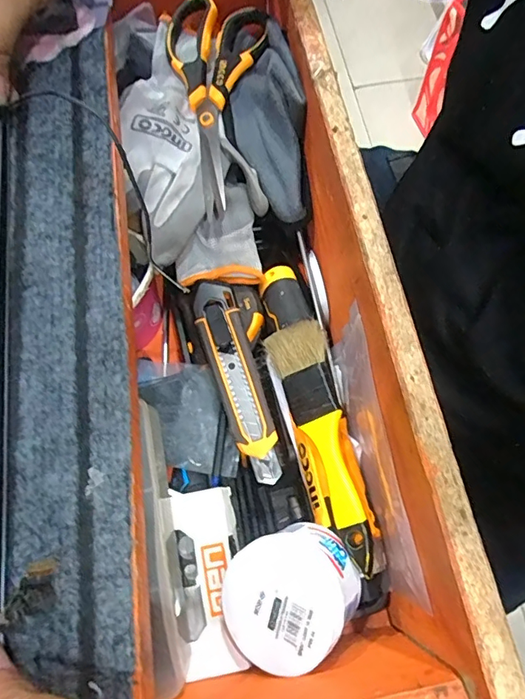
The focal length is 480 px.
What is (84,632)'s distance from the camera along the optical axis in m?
0.211

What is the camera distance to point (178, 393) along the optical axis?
40.4 centimetres

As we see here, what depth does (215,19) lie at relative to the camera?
42.9cm

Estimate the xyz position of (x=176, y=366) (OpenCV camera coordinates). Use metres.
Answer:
(-0.074, 0.015, 0.419)

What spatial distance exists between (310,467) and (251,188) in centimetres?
23.2

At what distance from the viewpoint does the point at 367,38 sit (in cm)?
140.6

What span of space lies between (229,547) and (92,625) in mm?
137

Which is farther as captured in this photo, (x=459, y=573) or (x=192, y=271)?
(x=192, y=271)

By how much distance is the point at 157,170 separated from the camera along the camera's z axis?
38.5 cm

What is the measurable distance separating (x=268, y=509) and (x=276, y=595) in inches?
4.33

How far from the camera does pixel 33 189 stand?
308 millimetres

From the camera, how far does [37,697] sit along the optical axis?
0.177 meters

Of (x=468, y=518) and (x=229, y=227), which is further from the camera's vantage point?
(x=229, y=227)

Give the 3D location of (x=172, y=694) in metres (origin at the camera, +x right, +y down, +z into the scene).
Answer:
(-0.053, 0.206, 0.285)

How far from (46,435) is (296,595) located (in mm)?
170

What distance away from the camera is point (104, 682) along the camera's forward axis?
202mm

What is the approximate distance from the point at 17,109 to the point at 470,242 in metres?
0.300

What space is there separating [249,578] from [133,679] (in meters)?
0.106

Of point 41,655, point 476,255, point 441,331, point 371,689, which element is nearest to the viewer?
point 41,655

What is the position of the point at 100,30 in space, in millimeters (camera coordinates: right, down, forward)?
(-116, -231, 361)

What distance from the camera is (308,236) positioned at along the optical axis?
1.422ft

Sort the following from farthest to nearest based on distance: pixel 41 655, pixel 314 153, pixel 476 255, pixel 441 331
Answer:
pixel 314 153 → pixel 441 331 → pixel 476 255 → pixel 41 655

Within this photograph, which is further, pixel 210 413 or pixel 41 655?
pixel 210 413
